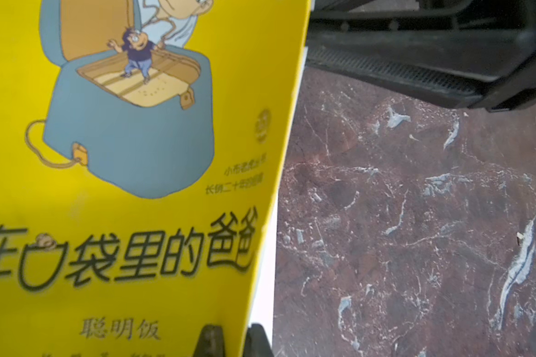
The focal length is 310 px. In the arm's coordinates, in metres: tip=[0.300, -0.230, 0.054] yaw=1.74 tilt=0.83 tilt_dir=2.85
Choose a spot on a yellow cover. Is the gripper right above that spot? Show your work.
Yellow cover: at (55, 238)
Where the gripper would land: (187, 312)
Offset right in the picture ≈ -0.053 m
Offset up in the picture ≈ 0.028 m
Picture right, in the arm's axes = (cos(yaw), sin(yaw)) = (cos(1.74), sin(1.74)) = (-0.168, 0.986)
Picture up, in the arm's axes = (-sin(yaw), cos(yaw)) = (-0.986, -0.168)
Move = offset right × picture right + offset up × picture up = -0.053 × (-0.168, 0.986) + 0.028 × (-0.986, -0.168) = (-0.019, -0.057) m
Target = tip + move = (0.300, -0.230) + (-0.019, -0.057) = (0.281, -0.287) m
Length of the move = √((-0.019)² + (-0.057)²) = 0.060 m
Lined up (within 0.02 m)? 0.060 ≥ 0.02, so no
